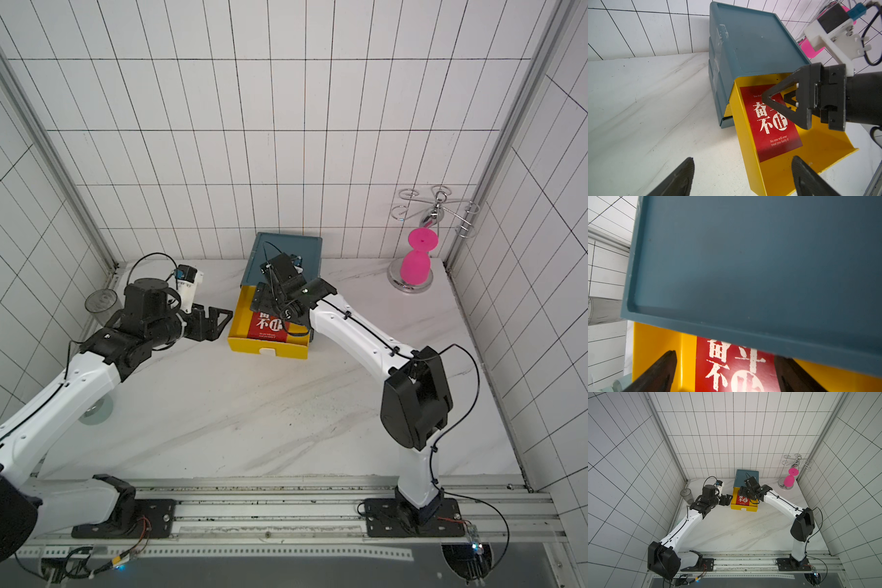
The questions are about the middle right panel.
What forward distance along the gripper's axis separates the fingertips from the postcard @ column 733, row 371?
0.5 in

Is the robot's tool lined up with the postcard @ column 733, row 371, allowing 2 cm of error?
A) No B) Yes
A

